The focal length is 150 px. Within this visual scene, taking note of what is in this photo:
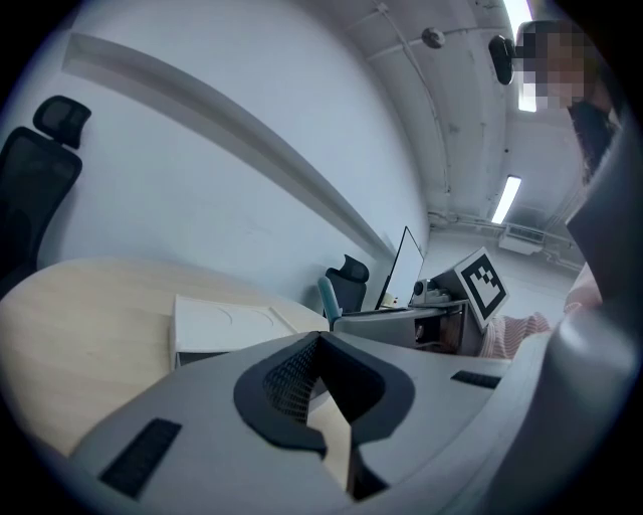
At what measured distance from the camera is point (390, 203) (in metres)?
1.470

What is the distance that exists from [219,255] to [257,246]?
211 millimetres

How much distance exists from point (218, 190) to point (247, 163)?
20.6 centimetres

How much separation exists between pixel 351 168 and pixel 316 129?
36.2 centimetres

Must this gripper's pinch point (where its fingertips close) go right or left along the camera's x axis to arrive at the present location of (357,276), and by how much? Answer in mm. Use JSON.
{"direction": "right", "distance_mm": 294}

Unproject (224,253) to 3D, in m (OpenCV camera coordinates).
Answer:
(-0.488, 0.002, 0.705)

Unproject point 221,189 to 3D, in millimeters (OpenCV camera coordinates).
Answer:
(-472, -309, 625)

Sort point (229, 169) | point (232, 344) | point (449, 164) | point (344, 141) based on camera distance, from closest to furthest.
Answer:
point (232, 344), point (229, 169), point (344, 141), point (449, 164)

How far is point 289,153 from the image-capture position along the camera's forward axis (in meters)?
0.709

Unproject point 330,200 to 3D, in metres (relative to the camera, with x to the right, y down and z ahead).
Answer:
(0.077, -0.390, 1.077)

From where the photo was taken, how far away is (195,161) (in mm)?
508

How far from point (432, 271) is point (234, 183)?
153.12 inches

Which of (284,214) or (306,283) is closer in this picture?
(284,214)

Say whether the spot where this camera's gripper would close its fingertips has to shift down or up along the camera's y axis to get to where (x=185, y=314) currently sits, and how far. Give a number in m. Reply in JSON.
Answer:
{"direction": "down", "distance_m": 0.052}

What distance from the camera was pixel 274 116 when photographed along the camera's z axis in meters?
0.555

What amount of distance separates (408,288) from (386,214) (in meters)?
1.043

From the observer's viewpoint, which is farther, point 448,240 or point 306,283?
point 448,240

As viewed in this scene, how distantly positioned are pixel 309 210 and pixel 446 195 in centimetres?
248.5

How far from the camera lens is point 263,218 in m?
0.810

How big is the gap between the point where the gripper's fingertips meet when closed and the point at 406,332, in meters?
0.069

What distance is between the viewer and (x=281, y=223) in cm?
88.9

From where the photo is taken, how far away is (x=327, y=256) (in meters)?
1.208

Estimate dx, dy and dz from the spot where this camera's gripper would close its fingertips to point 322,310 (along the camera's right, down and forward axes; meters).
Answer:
(0.014, 0.456, 1.202)

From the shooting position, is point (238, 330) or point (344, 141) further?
point (344, 141)

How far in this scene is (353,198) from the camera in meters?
1.043

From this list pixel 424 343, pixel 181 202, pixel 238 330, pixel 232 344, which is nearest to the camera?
pixel 424 343

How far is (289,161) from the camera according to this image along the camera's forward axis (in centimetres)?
78.5
